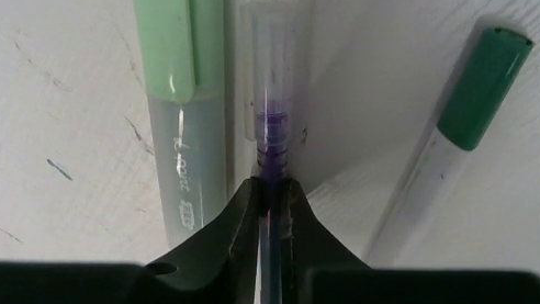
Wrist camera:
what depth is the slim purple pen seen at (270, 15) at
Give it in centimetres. 11.4cm
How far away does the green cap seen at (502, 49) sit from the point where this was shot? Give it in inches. 4.0in
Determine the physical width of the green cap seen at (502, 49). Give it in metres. 0.012m
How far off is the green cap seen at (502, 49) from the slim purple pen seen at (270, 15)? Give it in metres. 0.058m
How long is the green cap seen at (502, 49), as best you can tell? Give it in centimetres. 3.2cm
